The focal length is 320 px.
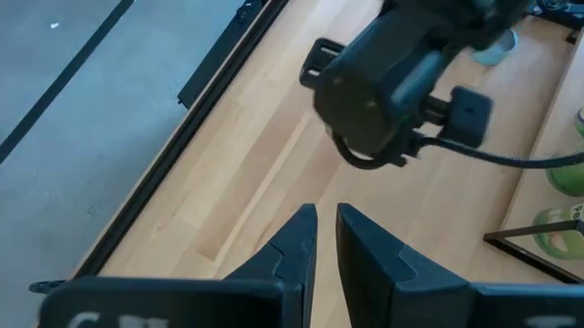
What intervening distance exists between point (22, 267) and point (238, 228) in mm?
1345

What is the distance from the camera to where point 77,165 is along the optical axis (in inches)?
56.17

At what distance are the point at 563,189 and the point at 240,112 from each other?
49.3 cm

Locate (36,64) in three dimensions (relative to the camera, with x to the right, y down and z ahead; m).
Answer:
(-1.292, -0.503, 1.604)

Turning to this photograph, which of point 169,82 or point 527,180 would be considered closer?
point 527,180

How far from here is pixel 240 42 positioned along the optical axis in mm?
577

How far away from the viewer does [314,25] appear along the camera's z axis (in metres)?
0.60

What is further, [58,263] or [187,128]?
[58,263]

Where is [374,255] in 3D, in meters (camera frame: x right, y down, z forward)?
(0.018, 0.020, 0.069)

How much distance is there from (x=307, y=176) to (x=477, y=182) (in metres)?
0.27

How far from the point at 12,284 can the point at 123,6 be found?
4.589ft

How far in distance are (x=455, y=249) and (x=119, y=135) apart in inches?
56.93

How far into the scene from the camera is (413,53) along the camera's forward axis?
7.03 inches

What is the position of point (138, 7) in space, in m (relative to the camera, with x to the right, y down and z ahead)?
(-0.808, -0.826, 1.671)

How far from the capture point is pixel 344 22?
0.60m

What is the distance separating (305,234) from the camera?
0.260 ft

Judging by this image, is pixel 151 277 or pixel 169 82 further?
pixel 169 82

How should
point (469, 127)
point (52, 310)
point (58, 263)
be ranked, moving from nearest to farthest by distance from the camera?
point (52, 310) → point (469, 127) → point (58, 263)

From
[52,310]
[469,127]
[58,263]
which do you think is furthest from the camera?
[58,263]

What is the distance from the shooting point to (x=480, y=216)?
1.561 feet

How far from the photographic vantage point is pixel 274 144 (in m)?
0.53

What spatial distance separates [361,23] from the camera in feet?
1.95

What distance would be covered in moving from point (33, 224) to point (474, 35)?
1724 mm
